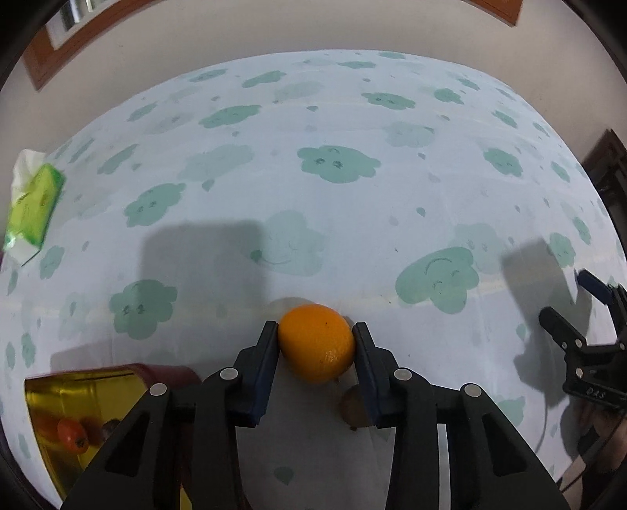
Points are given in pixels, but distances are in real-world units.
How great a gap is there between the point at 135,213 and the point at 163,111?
0.634 ft

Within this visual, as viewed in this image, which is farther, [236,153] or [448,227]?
[236,153]

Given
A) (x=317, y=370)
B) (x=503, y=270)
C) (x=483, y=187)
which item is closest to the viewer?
(x=317, y=370)

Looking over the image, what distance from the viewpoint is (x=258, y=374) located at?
0.246 feet

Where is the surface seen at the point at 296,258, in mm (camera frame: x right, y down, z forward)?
(-12, -5, 150)

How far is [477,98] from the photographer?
0.872 ft

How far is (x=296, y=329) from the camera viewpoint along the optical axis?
103 millimetres

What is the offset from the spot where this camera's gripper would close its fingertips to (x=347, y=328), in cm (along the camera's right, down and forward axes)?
(1.5, -0.6, -2.2)

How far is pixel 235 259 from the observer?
149 millimetres

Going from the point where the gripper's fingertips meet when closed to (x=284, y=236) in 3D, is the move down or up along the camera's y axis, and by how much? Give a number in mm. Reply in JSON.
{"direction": "up", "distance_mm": 54}

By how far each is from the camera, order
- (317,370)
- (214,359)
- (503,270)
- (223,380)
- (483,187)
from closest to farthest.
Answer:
(223,380), (317,370), (214,359), (503,270), (483,187)

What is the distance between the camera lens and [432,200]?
0.169 metres

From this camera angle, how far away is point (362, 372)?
8.6 cm

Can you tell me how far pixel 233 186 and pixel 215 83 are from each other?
0.790 ft

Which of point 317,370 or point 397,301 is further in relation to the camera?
point 397,301

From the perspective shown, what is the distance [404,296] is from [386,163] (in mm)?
113

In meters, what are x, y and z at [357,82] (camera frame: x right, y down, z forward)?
(0.057, -0.243, 0.248)

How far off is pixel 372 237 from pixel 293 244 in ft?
0.170

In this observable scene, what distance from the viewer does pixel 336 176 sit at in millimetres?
176

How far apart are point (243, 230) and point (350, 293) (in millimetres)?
82

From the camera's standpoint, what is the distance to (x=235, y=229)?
158 millimetres

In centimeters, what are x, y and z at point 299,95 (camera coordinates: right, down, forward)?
(-1.8, -19.9, 23.0)

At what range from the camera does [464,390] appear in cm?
6.1

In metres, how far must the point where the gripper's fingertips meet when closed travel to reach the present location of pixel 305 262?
0.042

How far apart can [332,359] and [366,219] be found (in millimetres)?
99

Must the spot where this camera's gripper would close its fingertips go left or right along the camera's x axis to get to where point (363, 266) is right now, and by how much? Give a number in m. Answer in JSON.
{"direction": "right", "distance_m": 0.030}

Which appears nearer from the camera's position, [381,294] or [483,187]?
[381,294]
